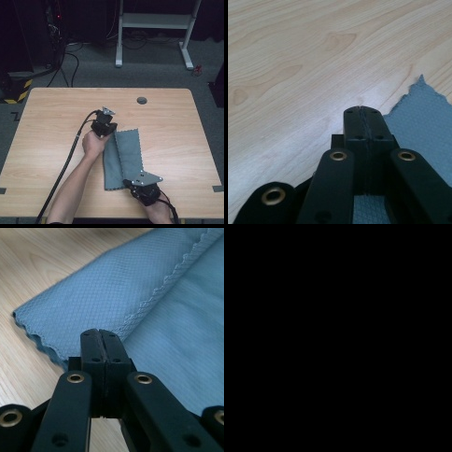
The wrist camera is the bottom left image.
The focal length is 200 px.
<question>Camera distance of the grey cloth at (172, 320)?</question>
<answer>15.2 cm</answer>
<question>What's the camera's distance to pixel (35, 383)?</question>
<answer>11.4 cm</answer>
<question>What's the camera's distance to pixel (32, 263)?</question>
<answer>17.4 cm</answer>
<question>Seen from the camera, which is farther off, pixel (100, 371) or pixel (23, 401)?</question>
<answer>pixel (23, 401)</answer>
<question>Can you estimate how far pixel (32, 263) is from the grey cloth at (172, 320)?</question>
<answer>12.9 cm</answer>
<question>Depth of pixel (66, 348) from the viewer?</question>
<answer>10.4 cm</answer>
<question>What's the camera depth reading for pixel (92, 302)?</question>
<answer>12.3 cm</answer>
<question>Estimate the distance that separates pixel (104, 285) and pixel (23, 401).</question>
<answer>8.7 cm</answer>
